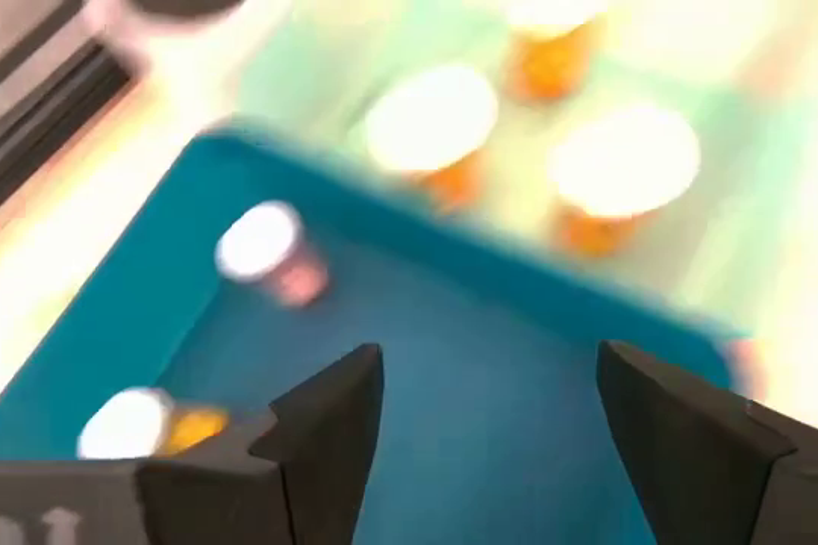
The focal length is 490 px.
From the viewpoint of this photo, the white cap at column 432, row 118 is 0.216 metres away.
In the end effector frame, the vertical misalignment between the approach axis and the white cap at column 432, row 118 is 0.047 metres up.
